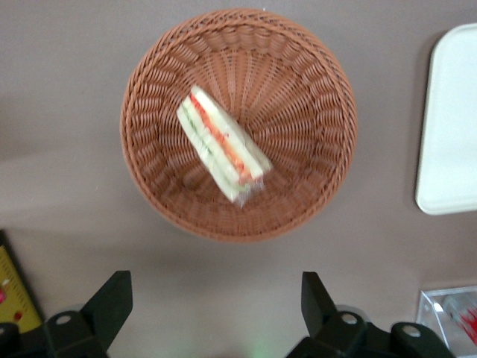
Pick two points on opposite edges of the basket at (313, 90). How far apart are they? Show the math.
Actual size ≈ 28.7 cm
Opposite edges: (121, 125), (356, 125)
Size in the image = 356 - 121 = 235 px
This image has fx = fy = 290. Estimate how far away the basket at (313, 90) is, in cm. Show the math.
Depth = focal length * actual size / size in the image = 290 * 28.7 / 235 = 35.4 cm
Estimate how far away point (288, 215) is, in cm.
41.5
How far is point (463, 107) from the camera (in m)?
0.401
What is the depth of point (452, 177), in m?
0.440
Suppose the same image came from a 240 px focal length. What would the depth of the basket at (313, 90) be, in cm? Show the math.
Depth = focal length * actual size / size in the image = 240 * 28.7 / 235 = 29.3 cm
